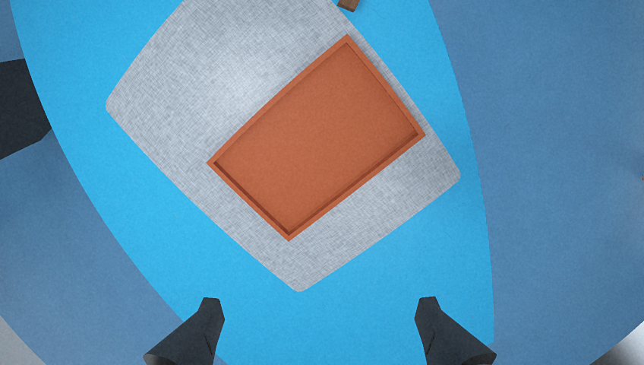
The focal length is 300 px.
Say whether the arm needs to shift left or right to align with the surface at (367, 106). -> right
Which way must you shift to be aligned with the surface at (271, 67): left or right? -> left
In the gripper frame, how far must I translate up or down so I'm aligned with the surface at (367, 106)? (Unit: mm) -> 66 up
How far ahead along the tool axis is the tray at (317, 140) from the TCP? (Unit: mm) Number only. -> 299
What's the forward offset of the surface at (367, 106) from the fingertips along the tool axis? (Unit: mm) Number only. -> 298
